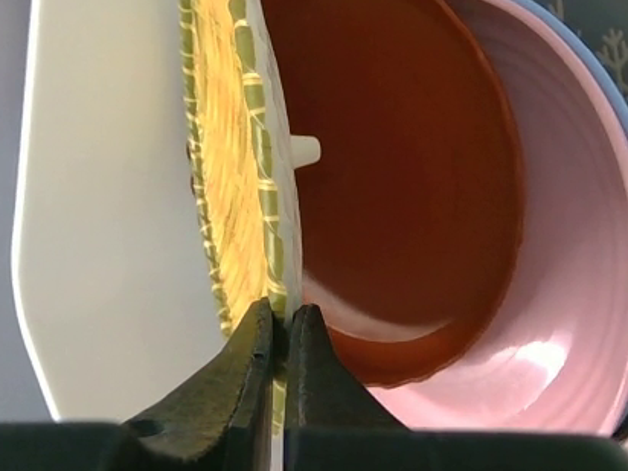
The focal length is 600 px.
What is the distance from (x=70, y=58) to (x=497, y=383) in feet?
0.74

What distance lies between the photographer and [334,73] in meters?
0.24

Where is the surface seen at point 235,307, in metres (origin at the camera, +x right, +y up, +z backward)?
(-0.031, -0.028, -0.235)

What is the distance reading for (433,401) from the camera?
9.77 inches

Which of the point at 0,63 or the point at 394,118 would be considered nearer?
the point at 394,118

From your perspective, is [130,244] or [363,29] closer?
[363,29]

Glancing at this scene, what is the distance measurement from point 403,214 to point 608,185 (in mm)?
85

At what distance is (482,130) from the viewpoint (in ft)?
0.64

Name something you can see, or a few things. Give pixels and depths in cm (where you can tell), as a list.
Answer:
- woven plate [229, 166]
- red plate [410, 206]: 23.2 cm
- pink plate [586, 305]: 18.0 cm

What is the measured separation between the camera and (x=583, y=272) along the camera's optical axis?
0.18 metres

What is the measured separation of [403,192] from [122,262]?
0.18 metres

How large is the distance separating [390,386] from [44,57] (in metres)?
0.20

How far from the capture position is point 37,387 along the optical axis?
2.665 ft

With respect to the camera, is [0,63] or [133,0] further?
[0,63]

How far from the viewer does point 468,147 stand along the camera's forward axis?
0.668 feet

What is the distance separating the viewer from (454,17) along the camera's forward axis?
19.0 centimetres

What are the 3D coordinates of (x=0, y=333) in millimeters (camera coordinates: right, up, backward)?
(-409, -127, -771)

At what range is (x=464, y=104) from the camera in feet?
0.66
